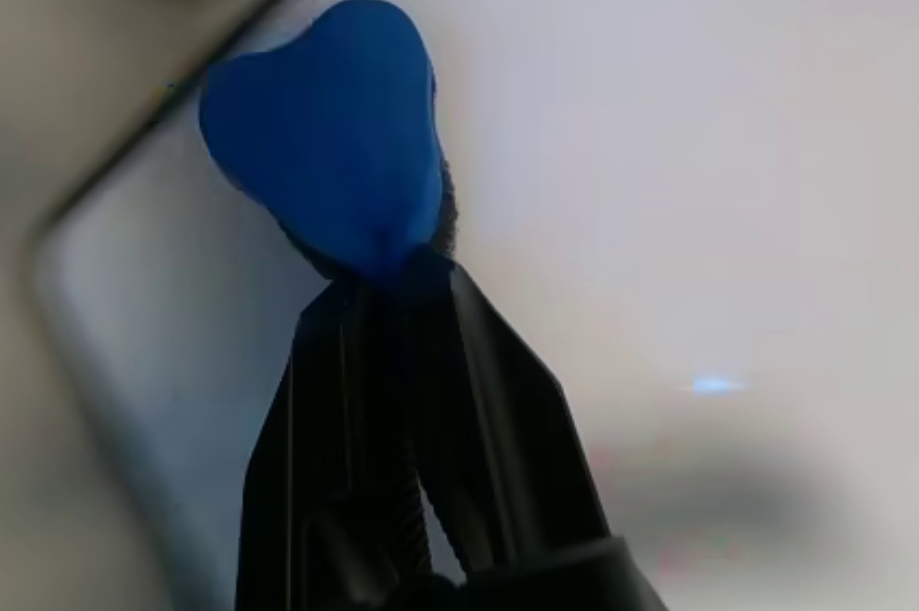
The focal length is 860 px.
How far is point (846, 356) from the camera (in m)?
0.15
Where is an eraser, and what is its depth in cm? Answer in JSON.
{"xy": [328, 139], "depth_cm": 12.7}
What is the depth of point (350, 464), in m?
0.09
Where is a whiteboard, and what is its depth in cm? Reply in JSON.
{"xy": [772, 139], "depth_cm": 15.4}
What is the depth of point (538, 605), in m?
0.06
